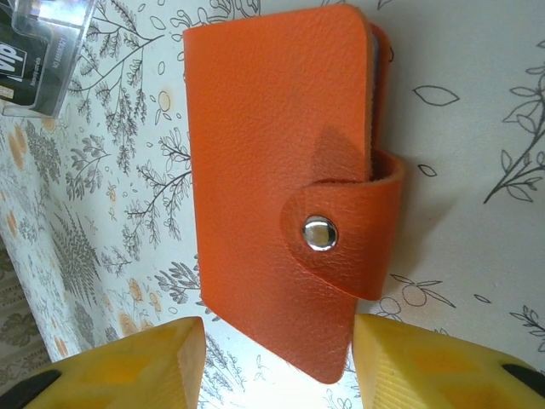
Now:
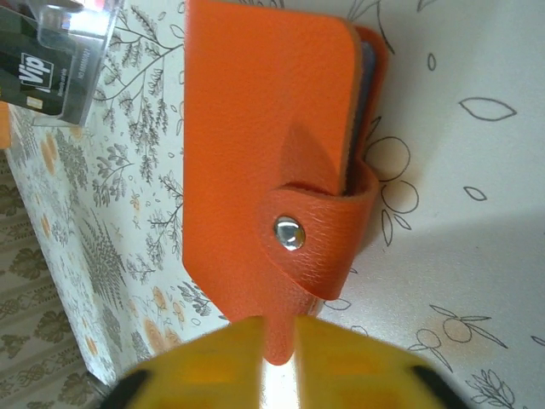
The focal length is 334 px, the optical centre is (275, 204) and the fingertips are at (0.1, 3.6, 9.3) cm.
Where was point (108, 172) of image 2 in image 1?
[83, 164]
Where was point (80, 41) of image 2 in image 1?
[56, 30]
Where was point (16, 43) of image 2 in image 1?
out of view
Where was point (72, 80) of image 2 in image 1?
[47, 69]
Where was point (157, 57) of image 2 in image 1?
[137, 48]
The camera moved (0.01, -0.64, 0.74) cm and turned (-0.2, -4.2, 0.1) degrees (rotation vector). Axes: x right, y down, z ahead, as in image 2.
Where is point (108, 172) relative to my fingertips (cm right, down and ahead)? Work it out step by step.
In image 1: (83, 164)
Lens distortion: small
With the camera's turn undone = (83, 164) rotated by (0.2, 4.2, -0.1) degrees = (114, 165)
Shift in y = 165 − 172 = -7 px, too small to triangulate
Estimated depth ≈ 23.6 cm
Right of the camera = (x − centre x) × depth ÷ focal length = (108 − 275) × 23.6 ÷ 334 = -11.8 cm
Down from the camera = (y − centre y) × depth ÷ focal length = (172 − 204) × 23.6 ÷ 334 = -2.3 cm
From the fingertips = (right, down, depth) − fingertips = (-11.8, -2.3, 23.6) − (0.1, 3.6, 9.3) = (-11.9, -5.9, 14.3) cm
Between the fingers? no
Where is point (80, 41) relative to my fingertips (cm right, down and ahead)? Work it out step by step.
In image 1: (56, 30)
Lens distortion: small
With the camera's turn undone = (56, 30) rotated by (0.2, 4.2, -0.1) degrees = (89, 36)
Shift in x = 89 − 80 = 9 px, too small to triangulate
Estimated depth ≈ 17.5 cm
Right of the camera ≈ -10.4 cm
Down from the camera ≈ -8.7 cm
From the fingertips = (right, down, depth) − fingertips = (-10.4, -8.7, 17.5) − (0.1, 3.6, 9.3) = (-10.5, -12.3, 8.2) cm
Between the fingers? no
